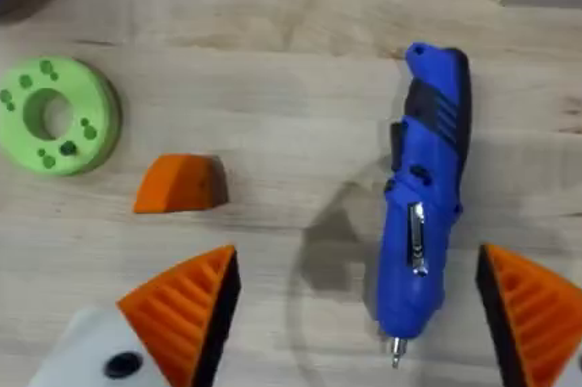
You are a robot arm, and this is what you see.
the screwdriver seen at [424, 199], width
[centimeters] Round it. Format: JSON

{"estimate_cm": 5}

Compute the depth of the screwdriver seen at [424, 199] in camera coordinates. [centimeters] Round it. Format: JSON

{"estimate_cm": 33}

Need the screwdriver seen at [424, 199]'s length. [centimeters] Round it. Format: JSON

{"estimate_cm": 20}

